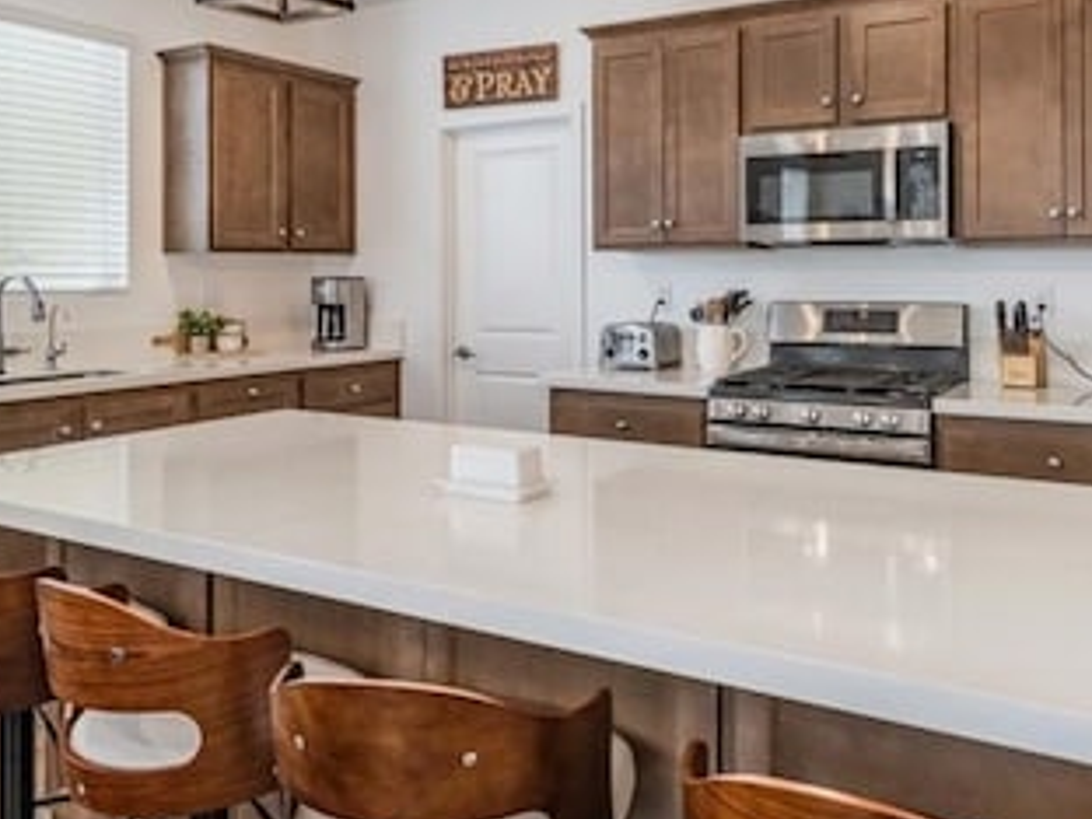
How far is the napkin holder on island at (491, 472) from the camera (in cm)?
191.7
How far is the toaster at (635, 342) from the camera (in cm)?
434.4
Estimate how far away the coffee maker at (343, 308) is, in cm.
528.1
